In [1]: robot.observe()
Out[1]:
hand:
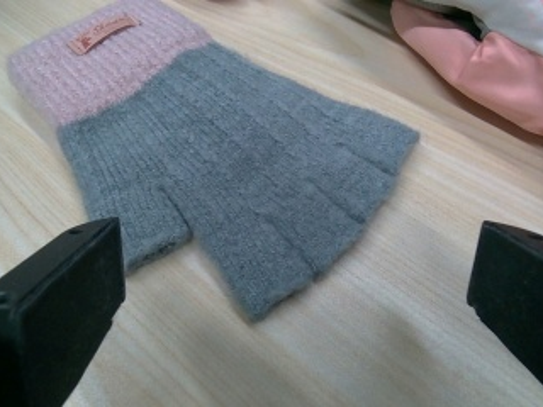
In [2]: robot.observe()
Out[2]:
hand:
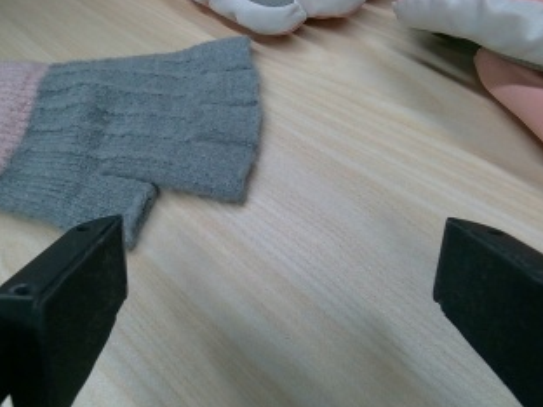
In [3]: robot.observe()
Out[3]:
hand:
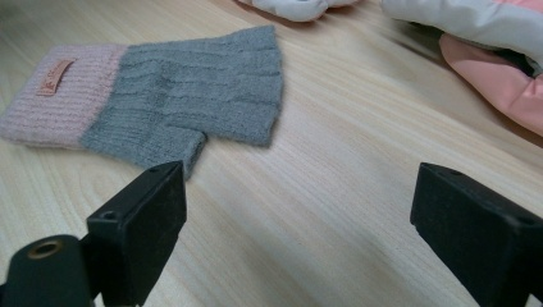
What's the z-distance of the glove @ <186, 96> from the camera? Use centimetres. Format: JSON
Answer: {"answer_cm": 16.4}
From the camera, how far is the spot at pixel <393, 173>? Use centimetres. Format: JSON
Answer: {"answer_cm": 13.7}
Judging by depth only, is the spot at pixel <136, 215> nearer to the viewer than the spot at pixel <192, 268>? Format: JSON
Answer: {"answer": true}
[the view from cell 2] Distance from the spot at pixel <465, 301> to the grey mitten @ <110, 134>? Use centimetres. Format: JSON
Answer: {"answer_cm": 14.3}
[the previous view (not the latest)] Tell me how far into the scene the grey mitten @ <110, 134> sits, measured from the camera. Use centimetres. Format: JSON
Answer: {"answer_cm": 15.8}
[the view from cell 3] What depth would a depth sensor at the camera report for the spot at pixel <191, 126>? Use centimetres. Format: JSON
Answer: {"answer_cm": 15.5}
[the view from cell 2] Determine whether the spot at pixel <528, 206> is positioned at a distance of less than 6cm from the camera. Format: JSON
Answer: {"answer": false}
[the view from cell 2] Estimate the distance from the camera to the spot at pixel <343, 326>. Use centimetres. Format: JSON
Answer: {"answer_cm": 12.5}
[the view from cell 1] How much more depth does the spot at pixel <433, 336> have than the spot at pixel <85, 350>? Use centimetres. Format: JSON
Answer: {"answer_cm": 4.6}
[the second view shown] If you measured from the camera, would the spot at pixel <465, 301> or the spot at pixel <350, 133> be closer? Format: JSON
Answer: {"answer": "spot at pixel <465, 301>"}
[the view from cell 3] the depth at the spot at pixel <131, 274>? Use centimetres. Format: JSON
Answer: {"answer_cm": 6.2}
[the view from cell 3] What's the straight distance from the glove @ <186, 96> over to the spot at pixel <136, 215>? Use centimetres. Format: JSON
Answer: {"answer_cm": 11.3}
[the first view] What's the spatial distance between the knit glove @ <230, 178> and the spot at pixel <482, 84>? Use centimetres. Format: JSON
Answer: {"answer_cm": 10.5}
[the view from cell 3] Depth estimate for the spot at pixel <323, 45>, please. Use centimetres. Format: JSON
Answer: {"answer_cm": 18.8}
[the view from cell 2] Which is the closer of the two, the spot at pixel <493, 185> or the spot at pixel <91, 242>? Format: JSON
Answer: {"answer": "spot at pixel <91, 242>"}
